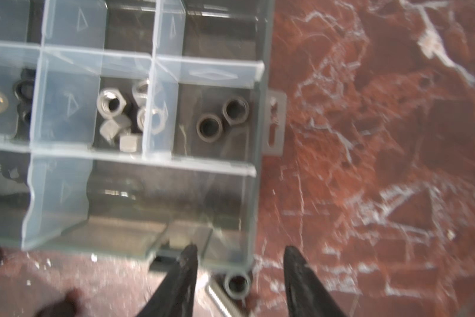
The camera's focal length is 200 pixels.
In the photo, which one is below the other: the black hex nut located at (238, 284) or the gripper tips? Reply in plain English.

In the photo, the black hex nut located at (238, 284) is below the gripper tips.

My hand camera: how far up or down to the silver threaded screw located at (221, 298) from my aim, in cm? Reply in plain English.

Around 10.4 cm down, I think.

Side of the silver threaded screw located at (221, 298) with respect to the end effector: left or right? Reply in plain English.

Pretty sure it's left.

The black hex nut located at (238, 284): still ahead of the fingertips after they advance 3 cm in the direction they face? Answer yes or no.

yes

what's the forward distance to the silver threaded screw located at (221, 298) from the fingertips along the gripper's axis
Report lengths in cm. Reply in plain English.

3.6 cm in the pointing direction.

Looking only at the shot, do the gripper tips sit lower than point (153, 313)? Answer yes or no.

No.

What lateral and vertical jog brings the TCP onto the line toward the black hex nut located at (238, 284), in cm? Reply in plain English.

Just 0.2 cm right and 10.1 cm down.

